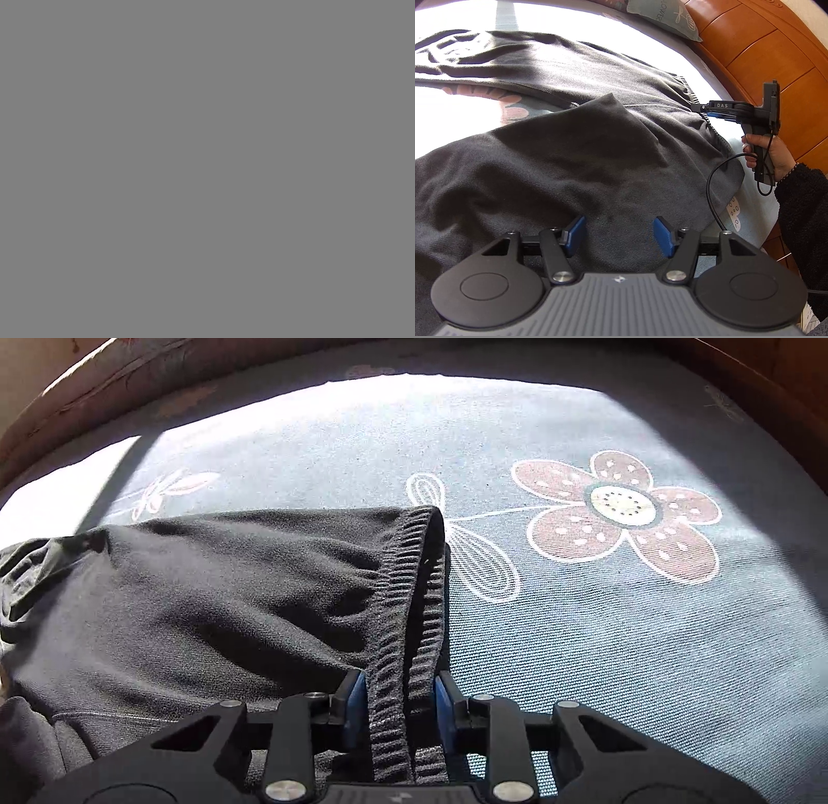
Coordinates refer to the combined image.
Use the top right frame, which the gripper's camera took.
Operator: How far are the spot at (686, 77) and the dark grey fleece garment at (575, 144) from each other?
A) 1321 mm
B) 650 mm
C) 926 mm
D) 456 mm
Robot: D
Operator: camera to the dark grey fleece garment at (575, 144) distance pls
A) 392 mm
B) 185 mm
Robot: B
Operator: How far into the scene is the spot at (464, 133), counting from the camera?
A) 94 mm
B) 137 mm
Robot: B
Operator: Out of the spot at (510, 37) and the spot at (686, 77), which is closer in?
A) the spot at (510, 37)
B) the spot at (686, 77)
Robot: A
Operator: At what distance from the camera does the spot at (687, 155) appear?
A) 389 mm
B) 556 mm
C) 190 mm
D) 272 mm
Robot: D
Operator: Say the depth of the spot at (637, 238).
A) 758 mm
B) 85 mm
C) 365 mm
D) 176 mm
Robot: D
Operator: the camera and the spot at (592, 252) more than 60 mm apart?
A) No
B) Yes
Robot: B
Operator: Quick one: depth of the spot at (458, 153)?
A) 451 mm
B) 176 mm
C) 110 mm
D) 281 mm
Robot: C
